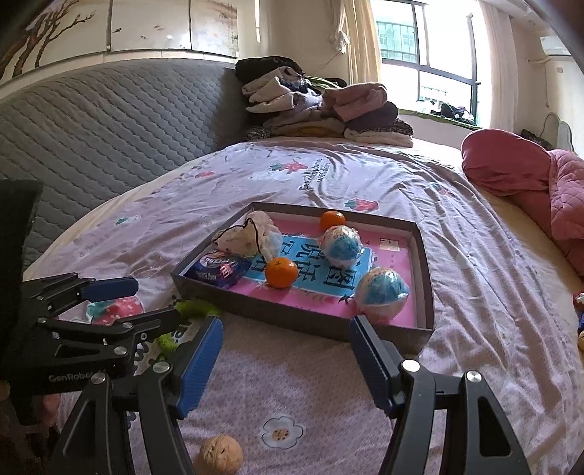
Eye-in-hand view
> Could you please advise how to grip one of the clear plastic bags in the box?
Gently, avoiding tearing the thin plastic.
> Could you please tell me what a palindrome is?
It is a word or phrase that reads the same forwards and backwards.
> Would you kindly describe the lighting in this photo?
Bright daylight from the window.
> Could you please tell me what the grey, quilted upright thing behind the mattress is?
A padded headboard.
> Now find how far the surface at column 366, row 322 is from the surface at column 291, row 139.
121.5 cm.
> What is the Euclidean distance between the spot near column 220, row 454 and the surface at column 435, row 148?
151.3 cm.
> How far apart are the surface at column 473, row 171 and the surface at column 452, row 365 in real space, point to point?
76.6 cm.
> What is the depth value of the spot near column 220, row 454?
10.1 cm.
